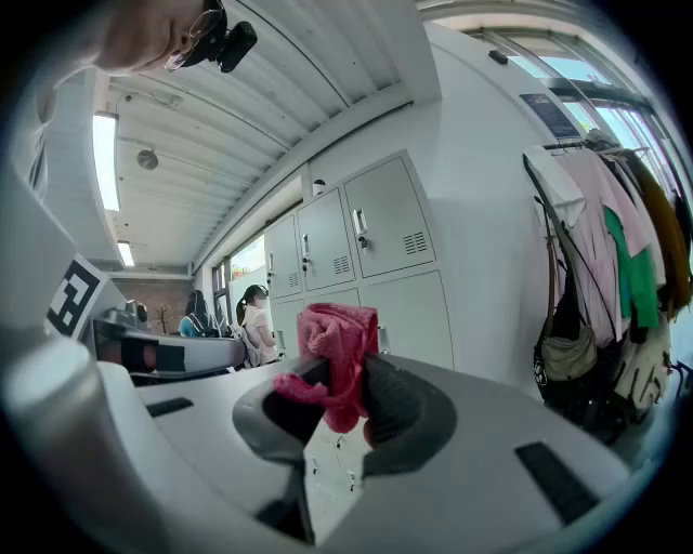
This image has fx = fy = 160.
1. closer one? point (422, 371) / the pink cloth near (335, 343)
point (422, 371)
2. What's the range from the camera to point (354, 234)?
24.6 inches
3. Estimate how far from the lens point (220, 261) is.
110.4 inches
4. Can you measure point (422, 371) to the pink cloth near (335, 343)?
2.1 inches
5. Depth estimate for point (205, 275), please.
114.9 inches
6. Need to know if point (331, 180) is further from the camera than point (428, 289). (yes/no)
yes
